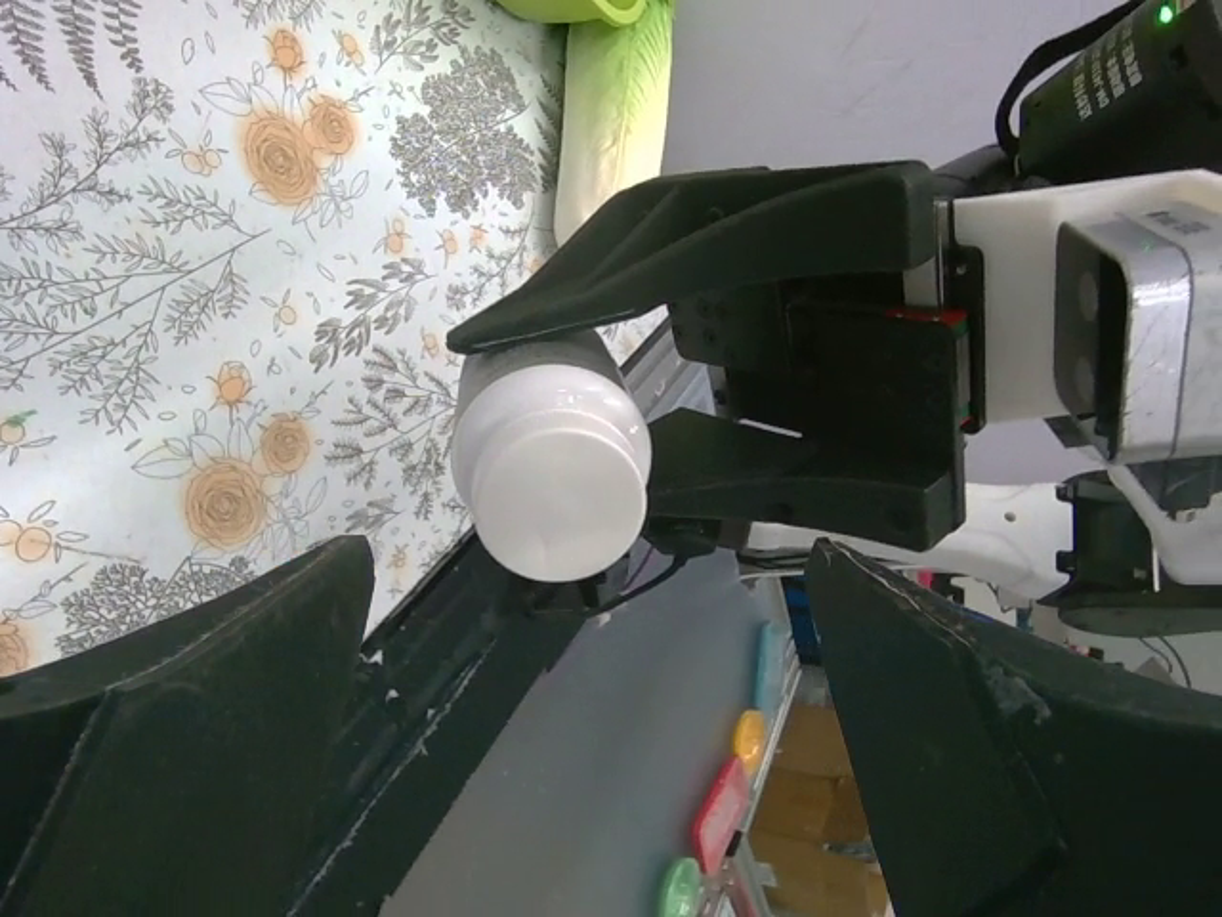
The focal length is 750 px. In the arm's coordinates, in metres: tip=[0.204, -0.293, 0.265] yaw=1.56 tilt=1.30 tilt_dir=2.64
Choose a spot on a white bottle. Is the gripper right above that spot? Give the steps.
White bottle: at (554, 449)
Spot straight below the gripper: (21, 559)
Gap right in the image ≈ 0.004 m
Gap up in the image ≈ 0.022 m
Image right, in the arm's axes = (cos(yaw), sin(yaw)) = (cos(1.56), sin(1.56)) = (0.011, 1.000)
Image up, in the arm's axes = (-sin(yaw), cos(yaw)) = (-1.000, 0.011)
Move = gap right · image right + gap up · image up = 0.004 · (0.011, 1.000) + 0.022 · (-1.000, 0.011) = (-0.022, 0.004) m
Target = tip + move = (0.204, -0.293) + (-0.022, 0.004) = (0.182, -0.289) m
Distance to move = √((-0.022)² + 0.004²) = 0.022 m
Lined up (within 0.02 m)? 0.022 ≥ 0.02, so no
